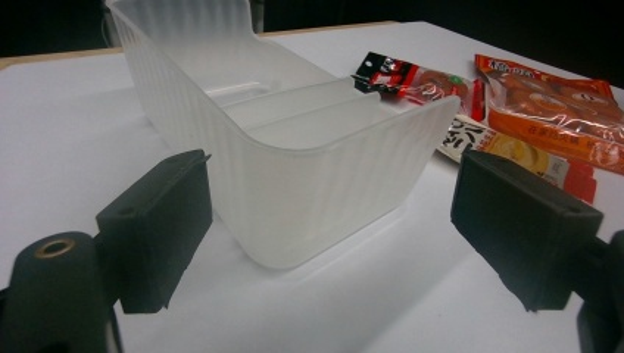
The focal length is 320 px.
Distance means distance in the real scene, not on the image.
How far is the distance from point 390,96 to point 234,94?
0.587 feet

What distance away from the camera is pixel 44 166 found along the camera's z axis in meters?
0.222

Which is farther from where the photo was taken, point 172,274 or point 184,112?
point 184,112

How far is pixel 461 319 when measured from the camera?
6.70 inches

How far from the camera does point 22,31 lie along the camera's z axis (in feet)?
5.165

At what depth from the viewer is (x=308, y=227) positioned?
0.509ft

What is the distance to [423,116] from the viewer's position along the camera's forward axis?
6.11 inches

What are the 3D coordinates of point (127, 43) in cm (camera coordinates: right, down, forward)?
(-13.2, -9.6, 22.7)

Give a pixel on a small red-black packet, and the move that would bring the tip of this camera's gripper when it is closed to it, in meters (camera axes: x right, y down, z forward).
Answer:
(412, 77), offset (0.113, -0.123, 0.276)

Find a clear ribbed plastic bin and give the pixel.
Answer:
(295, 155)

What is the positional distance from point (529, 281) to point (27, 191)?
268mm

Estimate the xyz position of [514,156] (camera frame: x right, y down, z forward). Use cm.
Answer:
(17.8, -1.8, 27.9)

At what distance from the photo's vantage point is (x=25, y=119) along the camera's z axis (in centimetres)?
26.2

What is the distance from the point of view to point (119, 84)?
1.074 feet

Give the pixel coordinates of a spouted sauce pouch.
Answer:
(507, 152)

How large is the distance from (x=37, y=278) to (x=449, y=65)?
0.548 meters

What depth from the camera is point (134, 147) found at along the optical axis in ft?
0.823

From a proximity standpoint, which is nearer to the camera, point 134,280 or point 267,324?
point 134,280

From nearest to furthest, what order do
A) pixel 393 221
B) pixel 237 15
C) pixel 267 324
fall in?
pixel 267 324 → pixel 393 221 → pixel 237 15

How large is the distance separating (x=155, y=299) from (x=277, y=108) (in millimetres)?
161
